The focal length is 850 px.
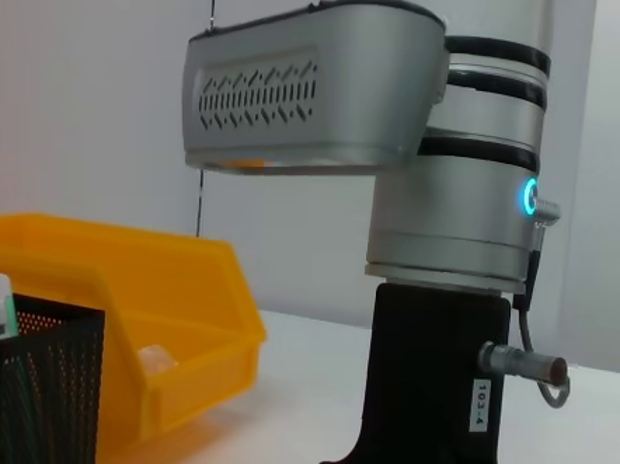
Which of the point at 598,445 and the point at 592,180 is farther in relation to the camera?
the point at 592,180

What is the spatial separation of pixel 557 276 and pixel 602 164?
5.534 ft

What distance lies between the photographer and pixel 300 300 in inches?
36.92

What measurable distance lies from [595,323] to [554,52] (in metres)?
1.799

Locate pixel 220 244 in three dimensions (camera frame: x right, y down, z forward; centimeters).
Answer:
(-6.1, 0.9, 58.7)

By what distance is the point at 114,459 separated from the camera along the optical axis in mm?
511

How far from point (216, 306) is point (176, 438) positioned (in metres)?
0.092

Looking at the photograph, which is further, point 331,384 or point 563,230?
point 563,230

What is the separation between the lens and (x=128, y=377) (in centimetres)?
46.2

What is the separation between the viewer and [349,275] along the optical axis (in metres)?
0.916

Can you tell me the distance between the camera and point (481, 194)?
0.304 m

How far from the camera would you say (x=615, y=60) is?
7.816 feet

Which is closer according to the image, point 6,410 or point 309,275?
point 6,410

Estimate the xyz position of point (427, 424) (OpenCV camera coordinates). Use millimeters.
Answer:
(41, 68, 304)

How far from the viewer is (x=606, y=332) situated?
2466mm

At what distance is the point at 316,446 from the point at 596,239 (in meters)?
2.060

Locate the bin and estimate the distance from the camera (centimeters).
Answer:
(140, 317), 61.3 centimeters

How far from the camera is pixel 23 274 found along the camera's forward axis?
492 mm

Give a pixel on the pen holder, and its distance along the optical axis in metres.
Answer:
[2,442], 0.354 metres
